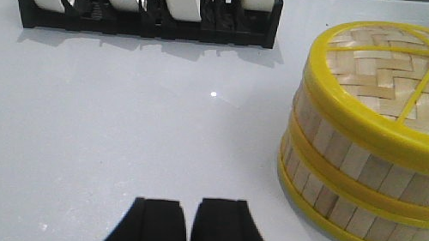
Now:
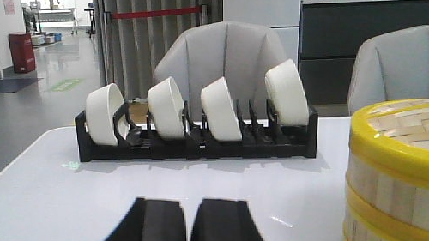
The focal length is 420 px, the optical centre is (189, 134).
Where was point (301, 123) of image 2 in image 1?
[265, 9]
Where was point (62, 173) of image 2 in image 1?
[3, 41]
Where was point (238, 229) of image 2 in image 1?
on the gripper
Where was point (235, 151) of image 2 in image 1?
[192, 34]
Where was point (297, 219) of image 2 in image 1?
[241, 125]
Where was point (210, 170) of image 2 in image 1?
[164, 54]
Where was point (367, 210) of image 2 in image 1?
[304, 144]
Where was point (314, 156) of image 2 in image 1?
[271, 47]
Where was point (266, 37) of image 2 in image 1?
out of view
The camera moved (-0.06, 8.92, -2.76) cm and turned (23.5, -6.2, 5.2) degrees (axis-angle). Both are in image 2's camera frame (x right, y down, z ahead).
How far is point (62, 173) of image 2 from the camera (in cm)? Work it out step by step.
Same point in image 1: (3, 41)
Lens distortion: small
Without the rotation = (3, 41) rotated by (-23.5, 6.2, -5.2) degrees = (56, 231)
Disparity in y = 231 - 173 = 58 px
Pixels from centre = 231 - 134 = 97 px
Depth = (focal length * move down - pixels from centre * move ahead) / disparity = (420 * 8.92 - 97 * (-2.76)) / 58 = (3746.4 - (-267.72)) / 58 = 4014.12 / 58 = 69.2 cm
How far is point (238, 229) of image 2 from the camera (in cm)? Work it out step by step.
Same point in image 1: it moves with the camera, so can't triangulate
Depth: about 10.0 cm
